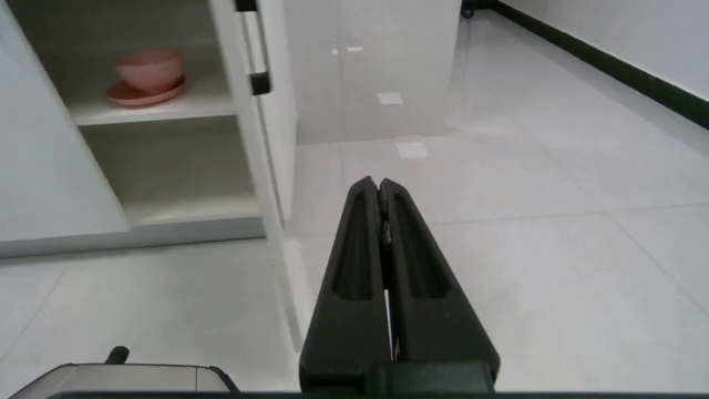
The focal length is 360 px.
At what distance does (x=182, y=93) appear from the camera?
2.675 ft

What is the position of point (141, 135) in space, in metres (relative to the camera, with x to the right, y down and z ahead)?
(-0.703, -0.221, 1.173)

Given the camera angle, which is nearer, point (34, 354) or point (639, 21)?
point (34, 354)

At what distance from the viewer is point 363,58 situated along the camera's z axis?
4.198 ft

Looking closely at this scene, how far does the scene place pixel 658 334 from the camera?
74.8 centimetres

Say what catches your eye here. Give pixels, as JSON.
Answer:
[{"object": "bowl", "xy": [150, 64]}]

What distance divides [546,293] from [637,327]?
0.594 feet

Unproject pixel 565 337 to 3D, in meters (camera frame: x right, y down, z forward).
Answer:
(0.446, 0.284, 0.753)

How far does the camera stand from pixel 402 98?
139.3 cm

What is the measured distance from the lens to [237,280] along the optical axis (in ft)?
2.944

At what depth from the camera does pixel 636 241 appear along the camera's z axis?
936 mm

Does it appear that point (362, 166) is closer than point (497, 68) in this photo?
Yes

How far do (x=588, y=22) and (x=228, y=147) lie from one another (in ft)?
5.972

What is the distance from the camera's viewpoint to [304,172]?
122.6 centimetres

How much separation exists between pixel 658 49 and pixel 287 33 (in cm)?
147.0

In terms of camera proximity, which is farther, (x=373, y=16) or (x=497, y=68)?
(x=497, y=68)

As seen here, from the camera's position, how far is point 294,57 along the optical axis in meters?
1.249

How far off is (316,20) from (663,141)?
1285 millimetres
